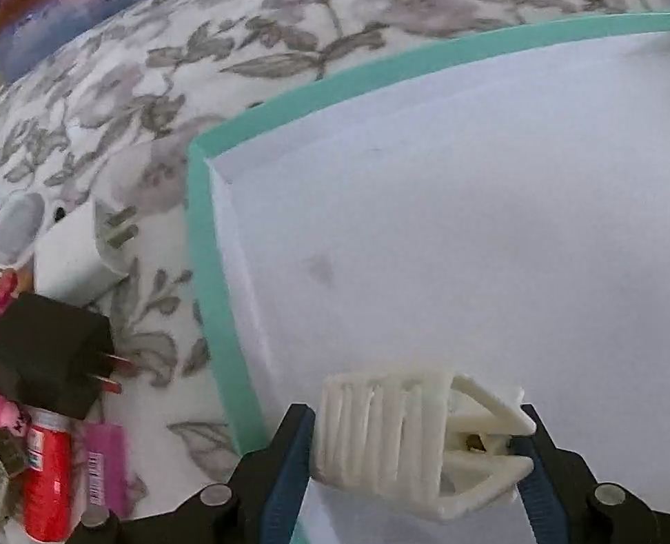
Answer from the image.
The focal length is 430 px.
The scene depth at the point at x=229, y=229 is 17 cm.
The nearer to the camera, of the point at x=202, y=483 and the point at x=120, y=353, is the point at x=202, y=483.
Between the point at x=191, y=414 and the point at x=493, y=77, the more distant from the lens is the point at x=493, y=77.
The point at x=202, y=483 lies at a distance from the point at x=551, y=75 of about 23 cm.
The 3D distance between the point at x=573, y=79 and the point at x=120, y=353 comes to 24 cm.
The distance from the camera to the point at x=551, y=75 is 17 cm.
The point at x=573, y=79 appears at a camera distance of 17 cm.
